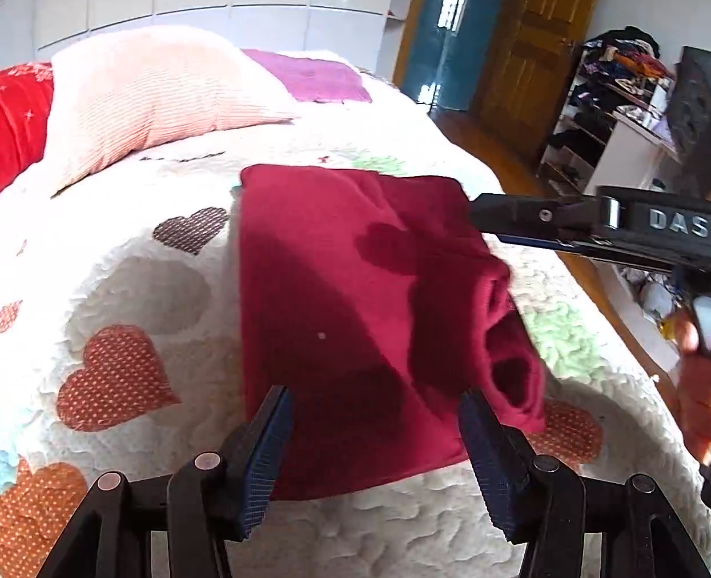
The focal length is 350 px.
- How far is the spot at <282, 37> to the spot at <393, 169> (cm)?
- approx 166.1 centimetres
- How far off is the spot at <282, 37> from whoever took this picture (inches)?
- Roughly 58.6 inches.
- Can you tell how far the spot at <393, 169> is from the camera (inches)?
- 16.5 inches from the camera.
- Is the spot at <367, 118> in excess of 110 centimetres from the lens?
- no
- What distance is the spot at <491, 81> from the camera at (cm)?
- It's about 247.4 centimetres away.
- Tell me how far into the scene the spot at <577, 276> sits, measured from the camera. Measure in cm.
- About 127.7 centimetres.
